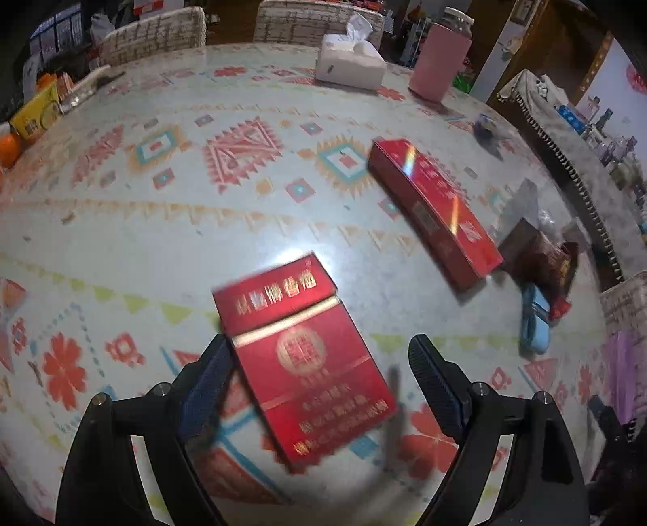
At which pixel can you see the longer red carton, and how far away, in cm?
<432, 210>, 16 cm
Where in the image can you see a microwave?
Microwave not found
The tissue box and the point at <193, 282>: which of them is farther from the lens?
The tissue box
Locate a red cigarette pack and estimate the distance from the camera (cm).
<303, 356>, 10 cm
